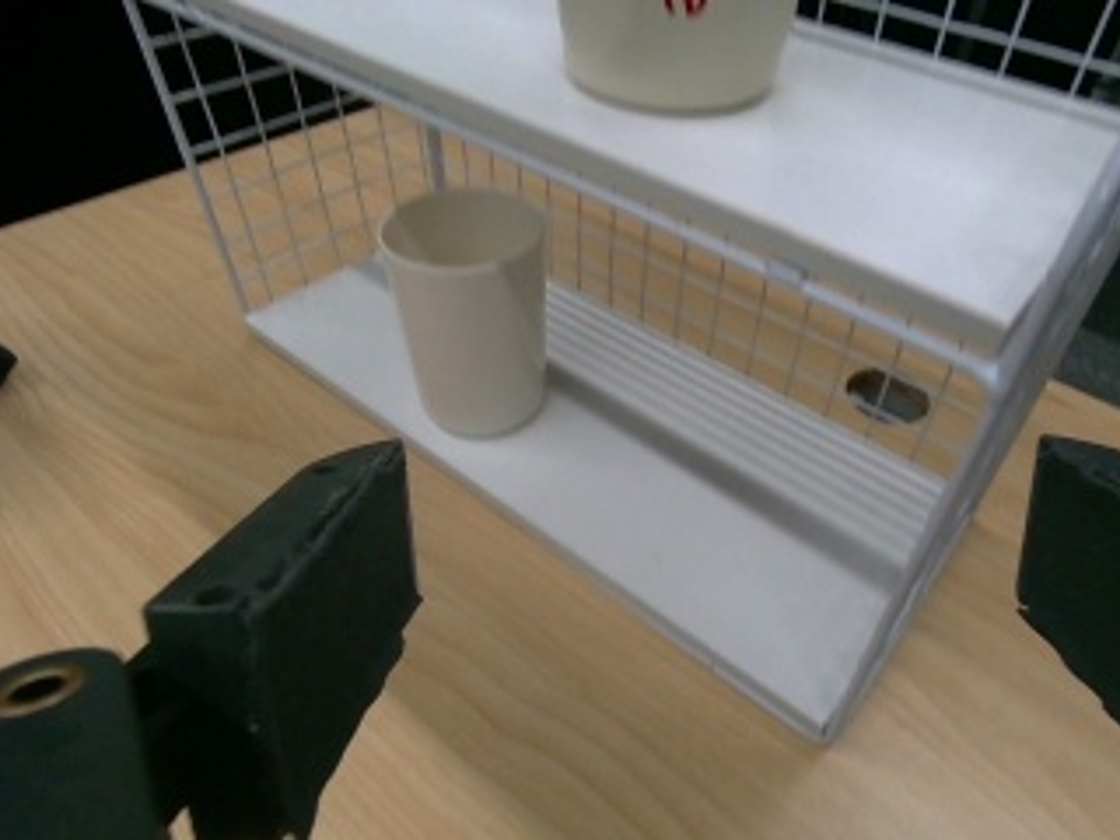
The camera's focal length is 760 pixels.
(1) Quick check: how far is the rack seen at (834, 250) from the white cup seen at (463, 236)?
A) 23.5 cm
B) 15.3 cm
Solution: A
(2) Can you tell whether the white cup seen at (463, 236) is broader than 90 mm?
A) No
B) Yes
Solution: A
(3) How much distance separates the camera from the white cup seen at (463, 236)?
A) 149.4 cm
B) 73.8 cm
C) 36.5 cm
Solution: C
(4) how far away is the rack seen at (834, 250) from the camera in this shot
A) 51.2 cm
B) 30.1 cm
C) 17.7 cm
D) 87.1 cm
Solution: C
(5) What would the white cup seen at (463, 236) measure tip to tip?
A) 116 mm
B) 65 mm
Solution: A
